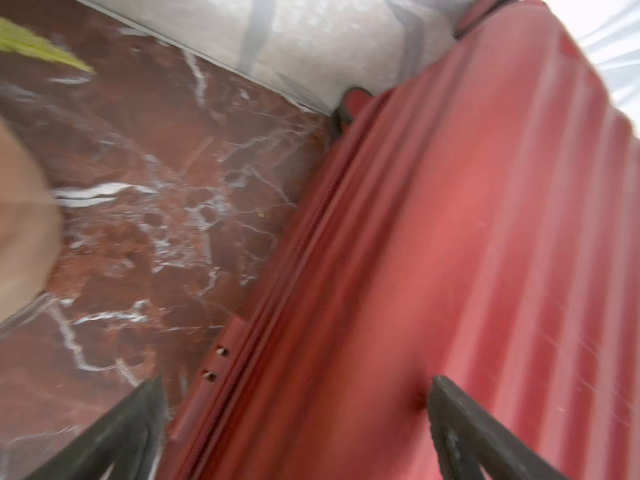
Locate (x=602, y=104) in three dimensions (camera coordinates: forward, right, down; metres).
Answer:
(0.202, 0.190, -0.087)

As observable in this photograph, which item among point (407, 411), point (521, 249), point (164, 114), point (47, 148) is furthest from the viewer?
point (164, 114)

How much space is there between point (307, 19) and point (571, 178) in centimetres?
27.4

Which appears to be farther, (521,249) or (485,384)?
(521,249)

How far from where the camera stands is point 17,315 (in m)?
0.20

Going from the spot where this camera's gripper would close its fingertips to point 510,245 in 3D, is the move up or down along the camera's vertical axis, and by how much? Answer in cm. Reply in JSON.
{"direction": "up", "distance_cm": 4.8}

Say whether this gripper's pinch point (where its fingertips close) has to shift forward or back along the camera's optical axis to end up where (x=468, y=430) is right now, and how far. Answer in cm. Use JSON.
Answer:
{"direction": "back", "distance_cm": 1.8}

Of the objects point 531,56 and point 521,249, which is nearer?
point 521,249

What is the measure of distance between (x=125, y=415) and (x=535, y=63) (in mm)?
254

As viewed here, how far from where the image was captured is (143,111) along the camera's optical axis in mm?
272

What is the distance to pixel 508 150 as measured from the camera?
0.495ft

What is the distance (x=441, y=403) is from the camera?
0.09m

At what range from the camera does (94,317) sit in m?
0.23

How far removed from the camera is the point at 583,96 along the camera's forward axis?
0.631 feet

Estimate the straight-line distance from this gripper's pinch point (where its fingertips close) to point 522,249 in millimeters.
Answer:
130

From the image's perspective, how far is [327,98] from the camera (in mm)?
388

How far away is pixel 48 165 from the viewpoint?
226 millimetres

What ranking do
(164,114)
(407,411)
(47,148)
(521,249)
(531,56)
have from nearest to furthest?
(407,411) < (521,249) < (531,56) < (47,148) < (164,114)

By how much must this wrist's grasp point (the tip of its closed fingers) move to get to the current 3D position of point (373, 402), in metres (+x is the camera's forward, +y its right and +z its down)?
(0.006, 0.028, 0.006)

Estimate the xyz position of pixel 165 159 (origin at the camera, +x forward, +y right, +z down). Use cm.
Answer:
(27.6, -16.7, -8.2)

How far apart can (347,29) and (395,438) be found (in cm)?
34.6

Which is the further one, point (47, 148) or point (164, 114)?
point (164, 114)

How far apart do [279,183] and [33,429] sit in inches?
12.26

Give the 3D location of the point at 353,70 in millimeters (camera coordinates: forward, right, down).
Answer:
(345, 41, -201)

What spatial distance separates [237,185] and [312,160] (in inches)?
4.31

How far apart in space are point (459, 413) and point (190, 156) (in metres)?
0.31

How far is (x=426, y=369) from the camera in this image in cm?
10.6
